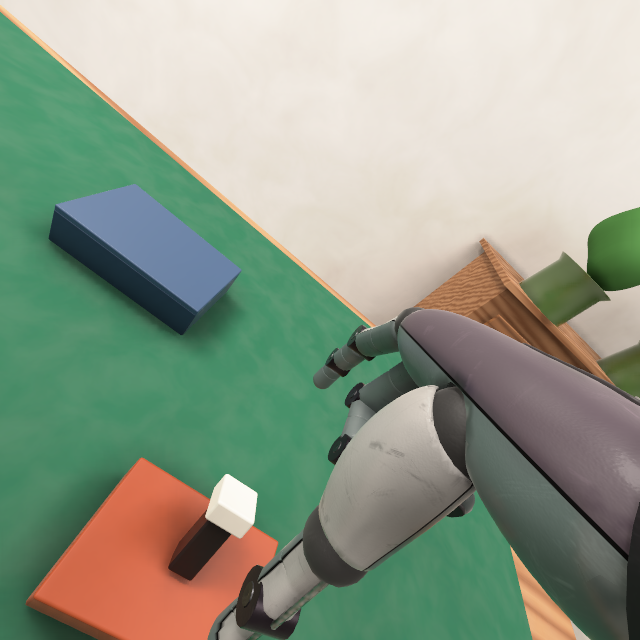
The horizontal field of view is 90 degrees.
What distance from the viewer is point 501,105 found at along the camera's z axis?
4.923 feet

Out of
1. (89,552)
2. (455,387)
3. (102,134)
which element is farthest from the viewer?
(102,134)

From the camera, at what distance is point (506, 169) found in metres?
1.630

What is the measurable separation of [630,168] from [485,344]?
2.164m

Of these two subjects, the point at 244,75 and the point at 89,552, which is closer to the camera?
the point at 89,552

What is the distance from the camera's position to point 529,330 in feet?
4.876

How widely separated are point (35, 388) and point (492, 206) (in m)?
2.006

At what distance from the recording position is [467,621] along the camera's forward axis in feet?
1.341

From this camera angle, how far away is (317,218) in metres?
1.988

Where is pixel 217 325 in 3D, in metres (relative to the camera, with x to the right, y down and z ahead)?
(-0.143, 0.008, 0.439)

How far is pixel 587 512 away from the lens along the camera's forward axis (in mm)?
47

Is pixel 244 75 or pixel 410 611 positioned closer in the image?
pixel 410 611

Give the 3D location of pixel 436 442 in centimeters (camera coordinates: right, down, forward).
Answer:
(2.8, 2.9, 7.5)

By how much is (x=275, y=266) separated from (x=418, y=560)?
20.39 inches

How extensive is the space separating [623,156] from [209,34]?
6.953ft

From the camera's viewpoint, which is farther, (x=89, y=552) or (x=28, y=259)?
(x=28, y=259)

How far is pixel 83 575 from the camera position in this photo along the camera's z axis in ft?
0.637

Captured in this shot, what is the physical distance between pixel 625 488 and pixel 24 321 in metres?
0.407

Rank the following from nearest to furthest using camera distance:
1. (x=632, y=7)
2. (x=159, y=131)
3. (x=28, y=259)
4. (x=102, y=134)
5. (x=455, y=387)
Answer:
(x=455, y=387) → (x=28, y=259) → (x=102, y=134) → (x=632, y=7) → (x=159, y=131)

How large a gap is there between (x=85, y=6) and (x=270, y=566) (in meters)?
2.636

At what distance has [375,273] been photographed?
2.097 meters

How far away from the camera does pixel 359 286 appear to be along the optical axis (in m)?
2.174

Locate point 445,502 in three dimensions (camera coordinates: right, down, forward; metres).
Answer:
(0.030, 0.044, 0.076)
